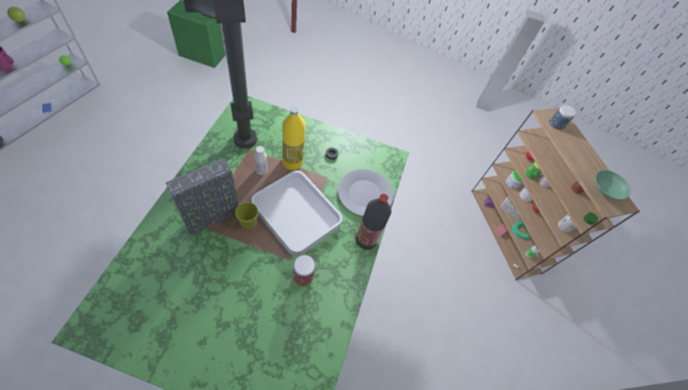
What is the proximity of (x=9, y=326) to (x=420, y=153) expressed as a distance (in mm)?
2619

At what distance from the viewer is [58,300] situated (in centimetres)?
200.1

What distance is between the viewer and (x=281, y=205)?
152.0 centimetres

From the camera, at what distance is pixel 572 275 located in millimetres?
2485

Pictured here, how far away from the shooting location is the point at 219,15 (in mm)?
1059

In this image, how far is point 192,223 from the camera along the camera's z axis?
4.443 ft

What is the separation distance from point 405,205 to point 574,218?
1.01 m

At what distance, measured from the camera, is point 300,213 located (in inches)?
59.57

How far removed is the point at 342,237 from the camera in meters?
1.49

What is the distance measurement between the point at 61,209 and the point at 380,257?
192.9 centimetres

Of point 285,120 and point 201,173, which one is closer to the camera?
point 201,173

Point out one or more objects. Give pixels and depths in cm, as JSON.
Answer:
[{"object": "tray", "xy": [297, 212], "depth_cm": 151.3}, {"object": "bottle", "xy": [293, 140], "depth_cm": 146.3}, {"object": "plate", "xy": [363, 189], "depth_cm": 161.3}]

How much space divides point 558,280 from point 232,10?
242.3cm

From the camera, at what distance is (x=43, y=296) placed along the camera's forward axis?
199.9 centimetres

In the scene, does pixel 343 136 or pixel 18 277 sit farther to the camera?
pixel 18 277

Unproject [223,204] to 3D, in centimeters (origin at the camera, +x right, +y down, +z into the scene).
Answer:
(-43.2, 3.3, 137.5)

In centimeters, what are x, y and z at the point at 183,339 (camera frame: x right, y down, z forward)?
(-51.0, 45.8, 121.9)
